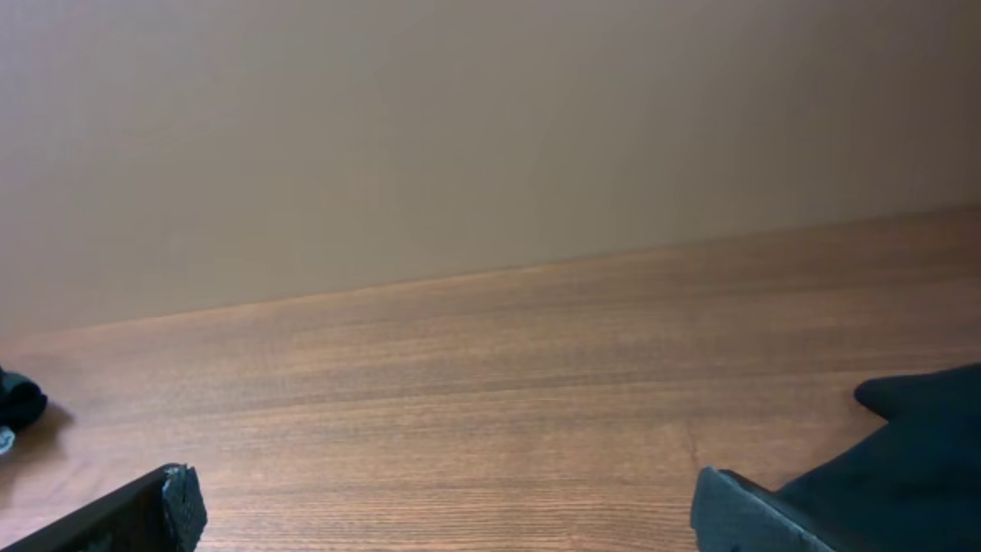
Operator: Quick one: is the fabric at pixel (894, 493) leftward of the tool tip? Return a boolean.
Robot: False
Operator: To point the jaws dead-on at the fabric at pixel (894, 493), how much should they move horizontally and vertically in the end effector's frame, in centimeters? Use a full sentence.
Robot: The gripper should go 21.1 centimeters to the right and 11.9 centimeters down.
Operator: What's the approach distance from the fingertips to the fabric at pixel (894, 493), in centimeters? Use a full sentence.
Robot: Along where the gripper points, the separation between its tips and the fabric at pixel (894, 493) is 12.0 centimeters.
